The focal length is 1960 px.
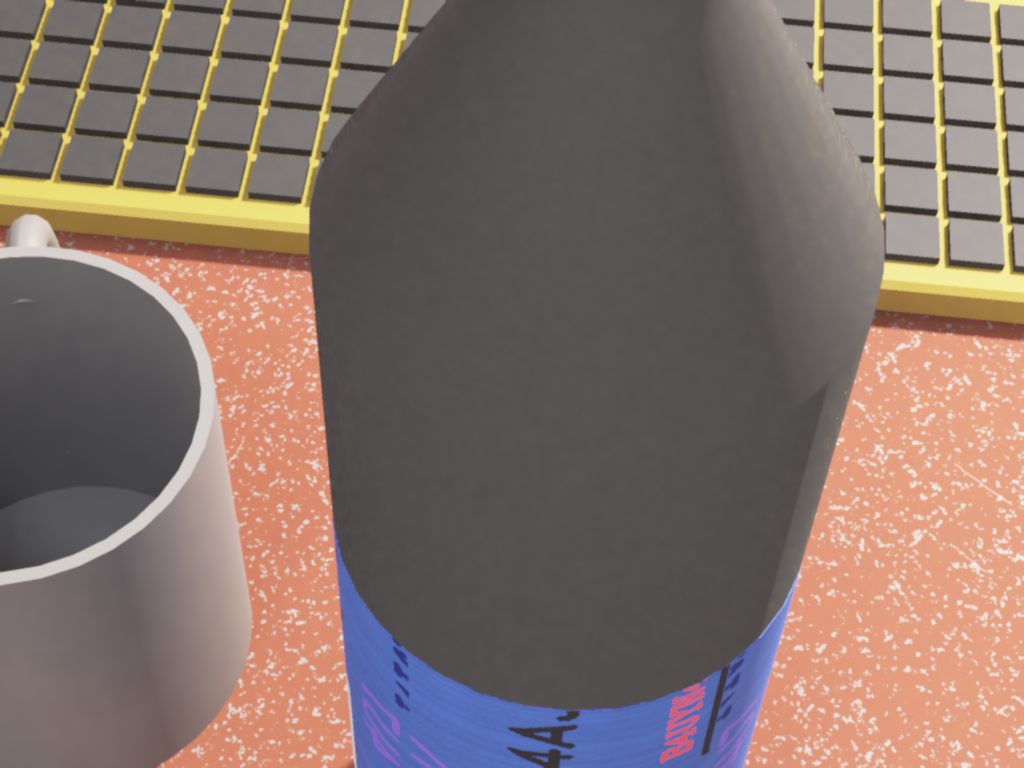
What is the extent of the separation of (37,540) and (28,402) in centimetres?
4.5

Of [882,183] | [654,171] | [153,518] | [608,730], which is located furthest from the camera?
[882,183]

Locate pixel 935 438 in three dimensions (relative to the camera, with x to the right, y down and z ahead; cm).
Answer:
(12.1, 1.6, 56.0)

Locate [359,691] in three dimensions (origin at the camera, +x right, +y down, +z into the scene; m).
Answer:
(-0.030, 0.061, 0.386)

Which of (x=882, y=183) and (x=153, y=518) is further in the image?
(x=882, y=183)

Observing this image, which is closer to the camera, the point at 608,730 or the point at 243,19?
the point at 608,730

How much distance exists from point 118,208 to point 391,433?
316 millimetres

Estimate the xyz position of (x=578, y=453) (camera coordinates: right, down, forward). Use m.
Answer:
(0.009, 0.010, 0.274)

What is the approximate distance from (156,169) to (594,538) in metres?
0.333

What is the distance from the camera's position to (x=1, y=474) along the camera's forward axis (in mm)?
522

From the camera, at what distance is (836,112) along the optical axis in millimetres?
613

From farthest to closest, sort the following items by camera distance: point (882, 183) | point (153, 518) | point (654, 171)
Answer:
1. point (882, 183)
2. point (153, 518)
3. point (654, 171)

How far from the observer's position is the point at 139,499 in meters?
0.537

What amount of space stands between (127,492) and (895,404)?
219mm

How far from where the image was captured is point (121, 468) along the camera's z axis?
530 millimetres

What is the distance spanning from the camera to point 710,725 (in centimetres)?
36.1

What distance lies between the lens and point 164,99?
1.988 ft

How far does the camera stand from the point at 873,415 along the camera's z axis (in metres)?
0.565

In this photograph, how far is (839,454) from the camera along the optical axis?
1.825 feet

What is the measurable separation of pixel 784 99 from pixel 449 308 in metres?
0.054

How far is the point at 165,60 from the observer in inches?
24.24

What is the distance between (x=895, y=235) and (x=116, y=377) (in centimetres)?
23.5
